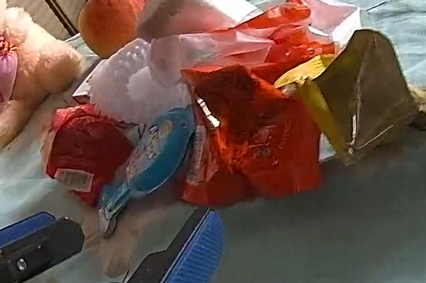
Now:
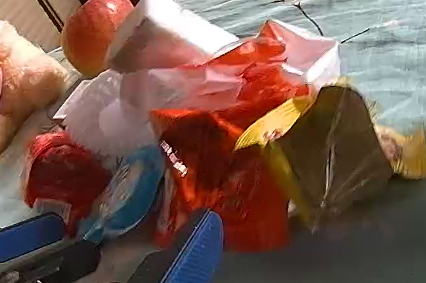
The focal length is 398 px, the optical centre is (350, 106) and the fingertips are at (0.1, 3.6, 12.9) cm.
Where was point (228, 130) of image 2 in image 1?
[260, 84]
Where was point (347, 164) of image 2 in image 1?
[372, 113]
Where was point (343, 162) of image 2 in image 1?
[368, 112]
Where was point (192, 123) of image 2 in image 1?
[225, 77]
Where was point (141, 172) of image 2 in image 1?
[170, 131]
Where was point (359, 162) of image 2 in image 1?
[383, 110]
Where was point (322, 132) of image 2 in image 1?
[348, 83]
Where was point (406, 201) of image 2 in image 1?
out of view
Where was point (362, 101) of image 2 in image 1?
[390, 45]
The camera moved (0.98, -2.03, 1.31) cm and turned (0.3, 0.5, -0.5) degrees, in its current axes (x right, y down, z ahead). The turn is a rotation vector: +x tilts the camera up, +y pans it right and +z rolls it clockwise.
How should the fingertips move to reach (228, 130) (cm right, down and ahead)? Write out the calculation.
In image 1: (260, 84)
Lens distortion: small
Without the rotation = (260, 84) rotated by (-0.3, -0.5, 0.5) degrees = (257, 85)
Shift in y = 85 − 130 = -45 px
Pixels from centre = 85 − 106 = -21 px
Depth = (focal length × move down − pixels from centre × move ahead) ÷ shift = (398 × (-2.03) − (-21) × 1.31) ÷ (-45) = (-807.94 − (-27.51)) ÷ (-45) = -780.43 ÷ (-45) = 17.3 cm
Right of the camera ≈ -5.5 cm
Down from the camera ≈ 1.1 cm
From the fingertips = (right, down, depth) − fingertips = (-5.5, 1.1, 17.3) − (0.1, 3.6, 12.9) = (-5.6, -2.5, 4.4) cm
Between the fingers? no
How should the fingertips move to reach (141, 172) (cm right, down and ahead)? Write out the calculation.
In image 1: (170, 131)
Lens distortion: too large to triangulate
Depth by eye ≈ 17.6 cm
Right of the camera ≈ -10.4 cm
Down from the camera ≈ 3.3 cm
From the fingertips = (right, down, depth) − fingertips = (-10.4, 3.3, 17.6) − (0.1, 3.6, 12.9) = (-10.5, -0.3, 4.7) cm
Between the fingers? no
